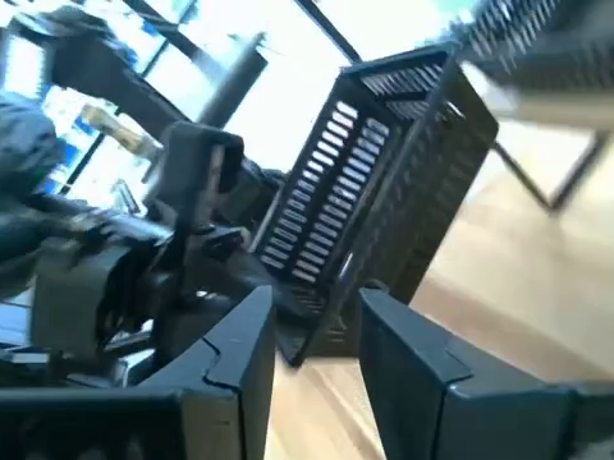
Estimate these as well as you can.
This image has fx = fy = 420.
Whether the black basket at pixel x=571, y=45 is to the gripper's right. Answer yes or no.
Yes.
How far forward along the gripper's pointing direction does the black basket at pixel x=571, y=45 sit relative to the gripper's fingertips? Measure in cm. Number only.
19.5
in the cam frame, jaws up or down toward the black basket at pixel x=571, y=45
up
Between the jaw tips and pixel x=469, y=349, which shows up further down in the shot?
Pixel x=469, y=349.
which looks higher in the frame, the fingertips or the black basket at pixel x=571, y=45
The black basket at pixel x=571, y=45.
